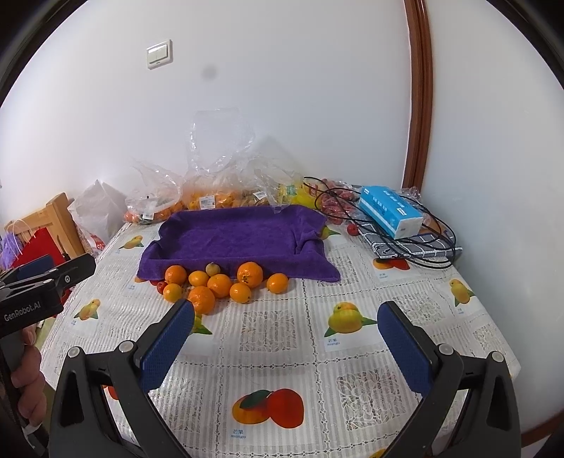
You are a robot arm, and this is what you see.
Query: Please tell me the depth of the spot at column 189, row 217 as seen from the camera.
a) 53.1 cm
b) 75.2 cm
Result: a) 53.1 cm
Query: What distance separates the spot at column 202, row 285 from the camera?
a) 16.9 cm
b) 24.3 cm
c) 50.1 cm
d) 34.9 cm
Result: d) 34.9 cm
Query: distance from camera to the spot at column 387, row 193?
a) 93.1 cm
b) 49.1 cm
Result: b) 49.1 cm
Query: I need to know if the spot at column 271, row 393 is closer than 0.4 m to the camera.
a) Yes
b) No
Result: a) Yes
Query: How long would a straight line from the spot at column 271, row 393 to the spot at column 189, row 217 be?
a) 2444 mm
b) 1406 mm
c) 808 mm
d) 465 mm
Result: d) 465 mm
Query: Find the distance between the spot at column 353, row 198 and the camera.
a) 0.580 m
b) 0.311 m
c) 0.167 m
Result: a) 0.580 m
